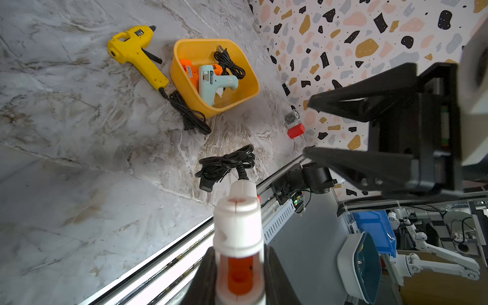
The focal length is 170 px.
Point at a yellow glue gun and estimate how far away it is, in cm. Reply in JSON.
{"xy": [137, 50], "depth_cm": 33.0}
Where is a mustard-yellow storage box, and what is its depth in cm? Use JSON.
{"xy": [182, 79], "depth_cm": 35.4}
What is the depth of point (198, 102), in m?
0.363
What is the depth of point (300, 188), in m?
0.557
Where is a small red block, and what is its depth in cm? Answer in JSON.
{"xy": [295, 130], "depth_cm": 64.7}
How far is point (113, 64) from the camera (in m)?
0.318
